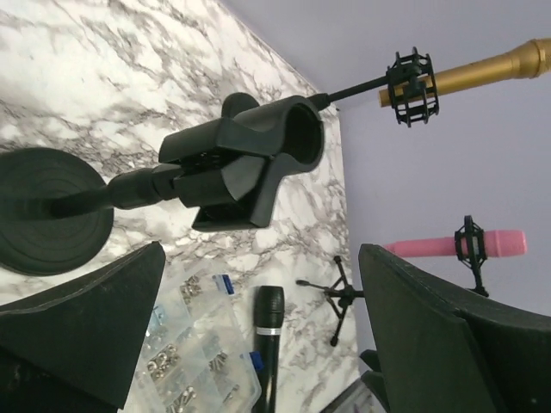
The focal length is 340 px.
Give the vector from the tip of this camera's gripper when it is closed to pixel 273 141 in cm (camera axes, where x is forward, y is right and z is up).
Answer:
(1.5, 0.4, 5.2)

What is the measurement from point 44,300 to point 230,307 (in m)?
0.40

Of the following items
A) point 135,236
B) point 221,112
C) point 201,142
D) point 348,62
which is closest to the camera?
point 201,142

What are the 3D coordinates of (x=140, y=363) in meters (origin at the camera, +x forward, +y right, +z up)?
(0.337, -0.138, -0.154)

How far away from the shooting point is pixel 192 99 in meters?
0.46

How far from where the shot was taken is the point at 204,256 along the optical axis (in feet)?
1.45

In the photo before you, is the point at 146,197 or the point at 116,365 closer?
the point at 116,365

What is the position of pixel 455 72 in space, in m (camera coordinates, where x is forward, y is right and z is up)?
(0.462, 0.247, 0.191)

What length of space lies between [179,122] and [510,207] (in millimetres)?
726

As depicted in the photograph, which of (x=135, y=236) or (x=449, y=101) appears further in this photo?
(x=449, y=101)

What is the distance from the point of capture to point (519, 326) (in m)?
0.05

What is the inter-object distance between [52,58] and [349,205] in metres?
0.77

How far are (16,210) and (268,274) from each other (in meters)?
0.37

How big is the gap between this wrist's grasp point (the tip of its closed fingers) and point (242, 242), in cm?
36.7

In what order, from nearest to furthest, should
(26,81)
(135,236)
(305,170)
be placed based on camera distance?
(305,170) → (26,81) → (135,236)

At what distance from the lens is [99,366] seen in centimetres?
9.6

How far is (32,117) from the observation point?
0.948 ft

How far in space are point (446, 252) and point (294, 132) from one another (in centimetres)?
47.1

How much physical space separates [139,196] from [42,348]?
14.9cm

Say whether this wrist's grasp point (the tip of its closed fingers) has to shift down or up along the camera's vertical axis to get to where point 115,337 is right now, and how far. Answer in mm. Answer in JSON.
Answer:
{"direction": "down", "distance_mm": 21}

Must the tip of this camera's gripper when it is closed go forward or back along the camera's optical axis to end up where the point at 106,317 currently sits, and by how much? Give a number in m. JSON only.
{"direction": "back", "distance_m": 0.050}

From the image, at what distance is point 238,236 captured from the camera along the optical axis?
1.658 ft

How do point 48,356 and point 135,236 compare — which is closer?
point 48,356

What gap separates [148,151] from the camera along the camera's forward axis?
0.39 meters

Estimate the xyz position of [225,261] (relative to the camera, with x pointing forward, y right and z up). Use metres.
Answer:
(0.474, -0.074, -0.072)

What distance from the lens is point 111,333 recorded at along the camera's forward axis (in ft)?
0.34

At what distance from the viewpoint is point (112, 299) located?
0.338 feet
